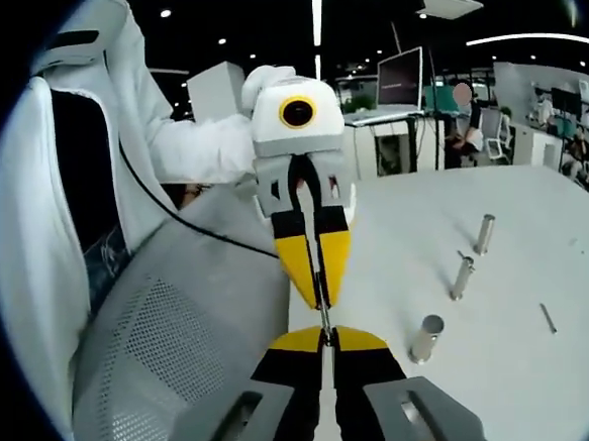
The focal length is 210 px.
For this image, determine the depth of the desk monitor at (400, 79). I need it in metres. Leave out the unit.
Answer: 0.603
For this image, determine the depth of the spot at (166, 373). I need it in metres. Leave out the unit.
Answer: 0.131
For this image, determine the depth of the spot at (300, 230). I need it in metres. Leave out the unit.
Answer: 0.141
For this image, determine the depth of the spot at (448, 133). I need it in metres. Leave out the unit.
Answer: 1.771
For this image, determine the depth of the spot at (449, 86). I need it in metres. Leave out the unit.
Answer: 1.177
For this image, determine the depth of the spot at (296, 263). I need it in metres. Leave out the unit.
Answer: 0.130
